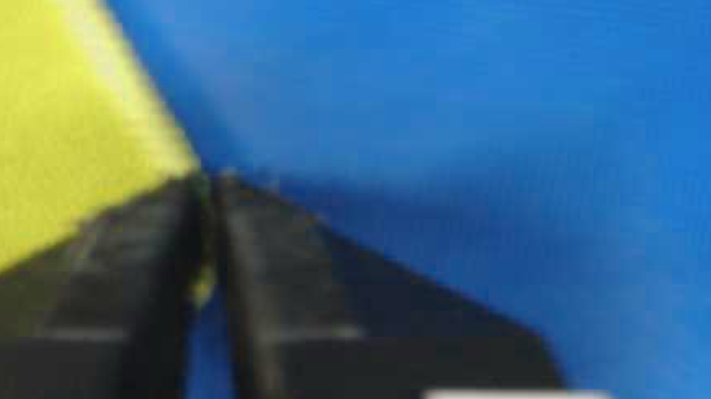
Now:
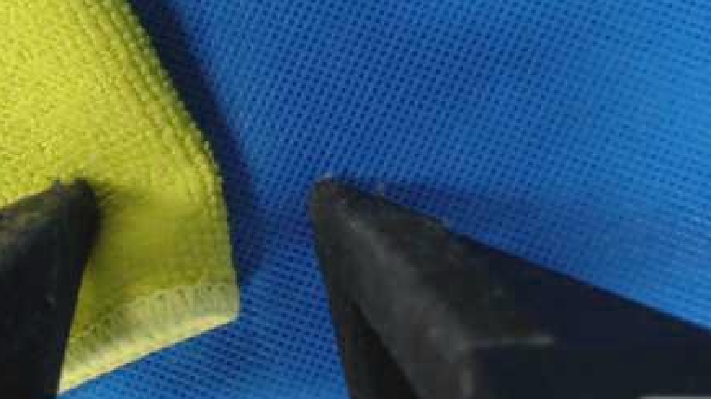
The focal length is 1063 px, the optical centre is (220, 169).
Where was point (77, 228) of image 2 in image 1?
on the gripper
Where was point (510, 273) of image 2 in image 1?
on the gripper
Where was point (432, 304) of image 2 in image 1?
on the gripper
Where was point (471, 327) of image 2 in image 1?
on the gripper
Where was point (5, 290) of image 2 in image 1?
on the gripper
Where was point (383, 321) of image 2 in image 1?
on the gripper
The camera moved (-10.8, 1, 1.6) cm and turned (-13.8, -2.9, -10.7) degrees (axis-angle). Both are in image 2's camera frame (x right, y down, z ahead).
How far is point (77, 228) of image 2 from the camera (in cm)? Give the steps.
Same point in image 1: it moves with the camera, so can't triangulate
Estimated depth ≈ 15.1 cm
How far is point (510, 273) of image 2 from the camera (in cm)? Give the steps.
Same point in image 1: it moves with the camera, so can't triangulate
Estimated depth ≈ 10.7 cm
